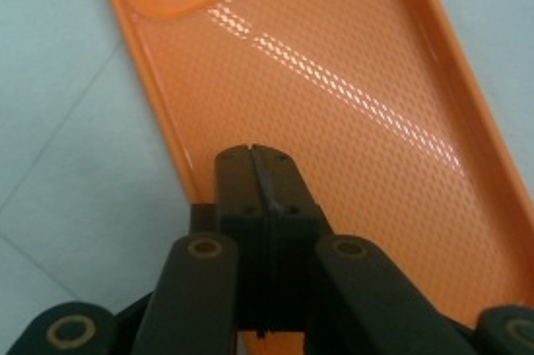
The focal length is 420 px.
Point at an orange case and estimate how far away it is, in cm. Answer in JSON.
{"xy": [298, 55], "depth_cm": 11.7}
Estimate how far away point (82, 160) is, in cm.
12.3
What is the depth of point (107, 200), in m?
0.12
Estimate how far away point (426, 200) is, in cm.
9.7
